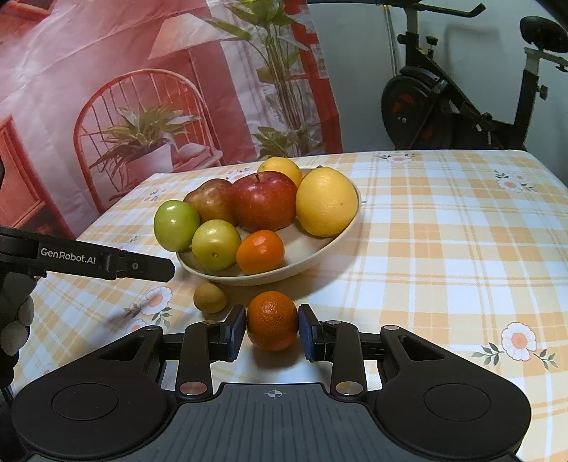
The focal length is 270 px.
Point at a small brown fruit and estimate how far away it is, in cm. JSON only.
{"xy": [209, 297], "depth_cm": 20.0}
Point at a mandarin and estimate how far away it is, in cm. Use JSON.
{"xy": [273, 321], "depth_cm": 13.4}
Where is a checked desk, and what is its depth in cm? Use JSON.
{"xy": [444, 248], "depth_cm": 19.2}
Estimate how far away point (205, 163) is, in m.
0.786
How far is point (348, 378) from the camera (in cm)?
6.2
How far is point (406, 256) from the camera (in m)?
0.201
